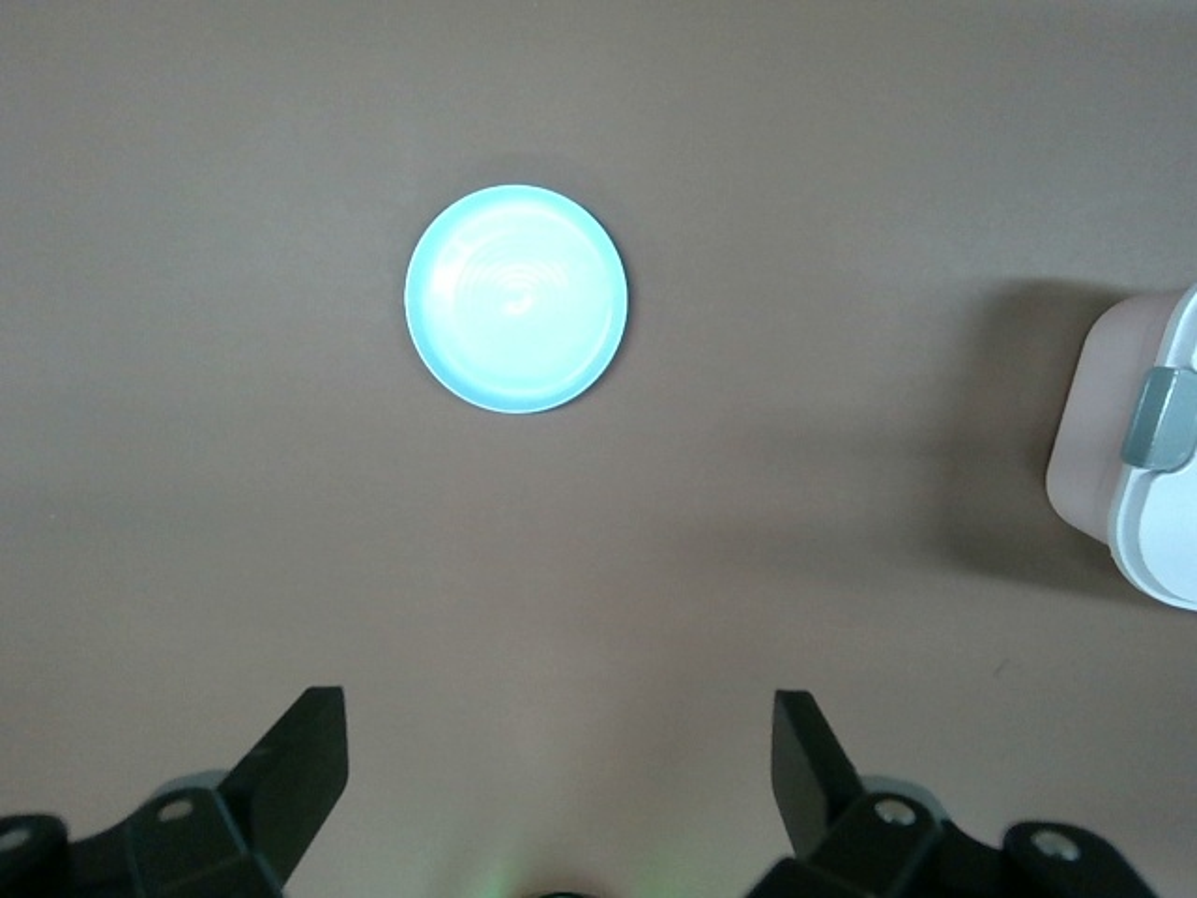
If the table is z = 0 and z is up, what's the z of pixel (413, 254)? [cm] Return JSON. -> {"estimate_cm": 1.9}
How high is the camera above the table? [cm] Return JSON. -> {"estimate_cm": 62.3}
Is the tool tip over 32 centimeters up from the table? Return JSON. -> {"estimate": true}
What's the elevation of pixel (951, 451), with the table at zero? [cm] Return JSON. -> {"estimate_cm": 0.0}
